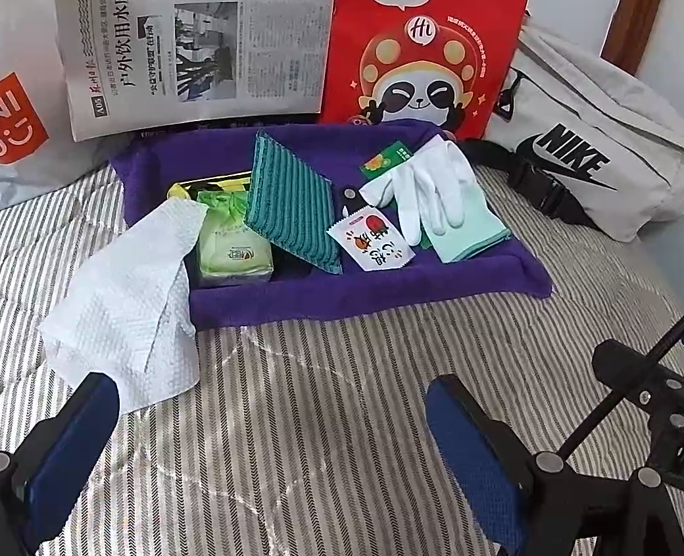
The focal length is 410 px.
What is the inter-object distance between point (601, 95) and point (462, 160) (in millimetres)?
274

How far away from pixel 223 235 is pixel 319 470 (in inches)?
6.98

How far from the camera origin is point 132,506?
0.638 ft

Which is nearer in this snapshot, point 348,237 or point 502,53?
point 348,237

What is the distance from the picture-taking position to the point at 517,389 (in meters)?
0.299

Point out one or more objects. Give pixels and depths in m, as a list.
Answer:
- white glove (431, 188): 0.343 m
- purple cloth tray (365, 293): 0.299 m
- mint cloth (467, 231): 0.356 m
- white paper towel (128, 316): 0.237 m
- newspaper (200, 27): 0.312 m
- small printed packet (369, 245): 0.339 m

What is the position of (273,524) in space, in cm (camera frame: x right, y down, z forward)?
(-3.5, 14.8, 20.9)

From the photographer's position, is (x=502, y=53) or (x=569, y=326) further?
(x=502, y=53)

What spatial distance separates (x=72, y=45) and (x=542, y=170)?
1.739 feet

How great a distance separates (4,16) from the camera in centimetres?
17.1

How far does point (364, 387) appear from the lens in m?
0.280

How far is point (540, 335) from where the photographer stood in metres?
0.338

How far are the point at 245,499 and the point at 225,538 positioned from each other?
28mm

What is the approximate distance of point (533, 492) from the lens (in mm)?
71

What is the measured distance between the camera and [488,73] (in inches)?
16.62

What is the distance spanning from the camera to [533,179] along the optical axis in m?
0.456

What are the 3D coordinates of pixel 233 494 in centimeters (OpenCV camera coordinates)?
(-6.1, 13.3, 21.5)

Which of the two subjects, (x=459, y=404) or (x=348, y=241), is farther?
(x=348, y=241)
